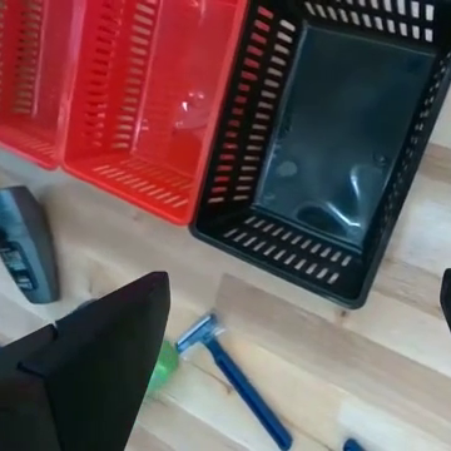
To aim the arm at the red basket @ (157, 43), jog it 9.7 centimetres left and 7.5 centimetres up.
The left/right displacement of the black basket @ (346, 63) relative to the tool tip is 3.2 centimetres right.
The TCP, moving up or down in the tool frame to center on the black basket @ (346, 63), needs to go 6.0 centimetres up.
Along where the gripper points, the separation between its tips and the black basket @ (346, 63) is 16.7 centimetres.
